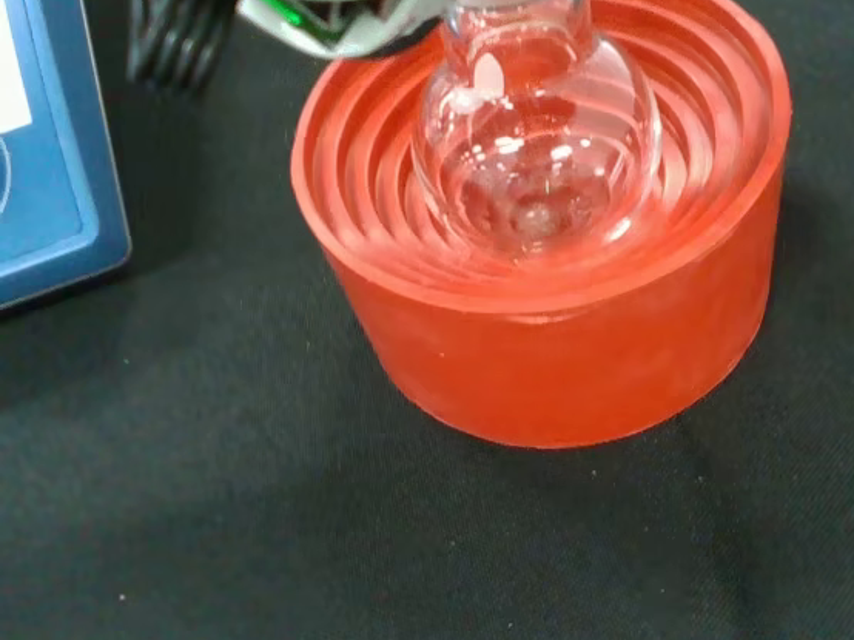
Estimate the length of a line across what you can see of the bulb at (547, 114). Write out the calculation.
True span: about 4.7 cm
Edges: (420, 181), (637, 67)
Span in the image = sqrt((637 - 420)^2 + (181 - 67)^2) = 245 px
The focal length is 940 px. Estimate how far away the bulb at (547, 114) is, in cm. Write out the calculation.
Distance from the camera = focal length * true span / span in the image = 940 * 4.7 / 245 = 18.0 cm
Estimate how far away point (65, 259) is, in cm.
21.8
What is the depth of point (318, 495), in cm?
19.5
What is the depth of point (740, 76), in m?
0.181
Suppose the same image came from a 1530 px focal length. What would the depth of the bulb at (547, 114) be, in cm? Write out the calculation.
Distance from the camera = focal length * true span / span in the image = 1530 * 4.7 / 245 = 29.4 cm
